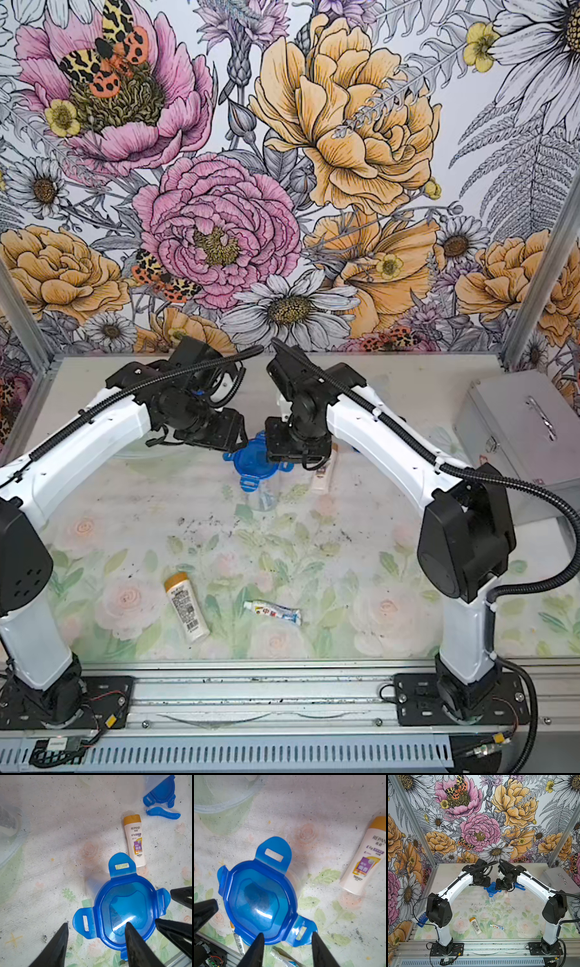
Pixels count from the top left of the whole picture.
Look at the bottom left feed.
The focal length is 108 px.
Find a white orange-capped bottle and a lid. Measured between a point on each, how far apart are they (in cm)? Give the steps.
White orange-capped bottle: pixel (135, 841), depth: about 26.0 cm
Lid: pixel (124, 908), depth: about 12.4 cm
Difference in the image plane: about 11.9 cm
Depth difference = 26.0 - 12.4 = 13.6 cm
Straight-line distance = sqrt(difference in the image plane^2 + depth difference^2) = sqrt(11.9^2 + 13.6^2) = 18.1 cm
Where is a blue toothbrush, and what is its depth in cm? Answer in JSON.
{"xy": [162, 813], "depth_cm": 29.1}
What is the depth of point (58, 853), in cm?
24.4
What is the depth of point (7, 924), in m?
0.224
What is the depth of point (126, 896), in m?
0.124
